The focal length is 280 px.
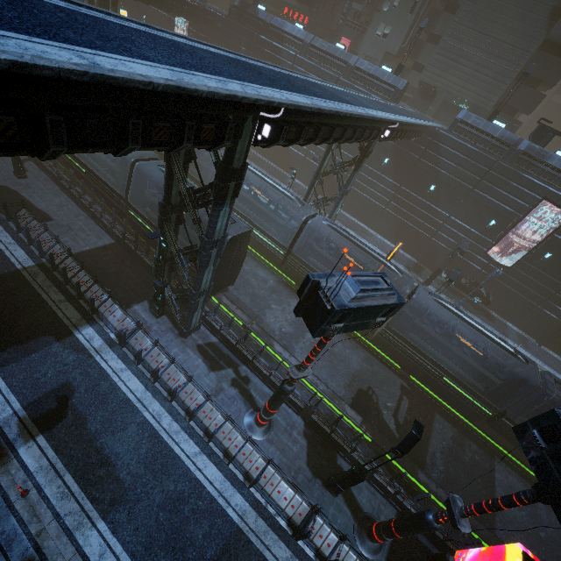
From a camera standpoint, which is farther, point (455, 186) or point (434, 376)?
point (455, 186)

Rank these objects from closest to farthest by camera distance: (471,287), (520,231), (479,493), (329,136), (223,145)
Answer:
(223,145)
(329,136)
(479,493)
(520,231)
(471,287)

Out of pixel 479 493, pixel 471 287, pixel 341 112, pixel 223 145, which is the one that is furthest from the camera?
pixel 471 287

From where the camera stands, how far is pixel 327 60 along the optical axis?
30.5 meters

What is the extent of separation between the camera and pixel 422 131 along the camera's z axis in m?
27.8

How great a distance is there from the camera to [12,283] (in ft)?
45.2

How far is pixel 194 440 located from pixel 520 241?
32.5 m

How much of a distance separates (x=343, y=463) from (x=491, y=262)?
26622mm

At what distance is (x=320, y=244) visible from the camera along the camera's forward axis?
1988 cm

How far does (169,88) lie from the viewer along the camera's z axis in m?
4.45

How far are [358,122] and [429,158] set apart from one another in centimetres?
1958

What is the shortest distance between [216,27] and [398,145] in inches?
1102

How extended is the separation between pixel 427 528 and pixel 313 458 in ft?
16.5

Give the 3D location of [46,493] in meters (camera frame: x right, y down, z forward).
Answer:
(-7.72, 7.03, 9.23)

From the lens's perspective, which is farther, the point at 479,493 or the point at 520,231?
the point at 520,231

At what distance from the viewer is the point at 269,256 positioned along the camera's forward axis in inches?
878

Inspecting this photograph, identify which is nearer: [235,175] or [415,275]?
[235,175]

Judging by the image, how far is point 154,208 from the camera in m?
19.9

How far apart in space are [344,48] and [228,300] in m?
31.0

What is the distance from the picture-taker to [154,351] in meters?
13.2

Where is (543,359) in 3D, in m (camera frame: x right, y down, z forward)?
(25.27, 7.64, 27.00)

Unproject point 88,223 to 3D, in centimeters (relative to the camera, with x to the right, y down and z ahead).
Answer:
(-1260, -370, 1838)

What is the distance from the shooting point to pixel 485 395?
18125 mm
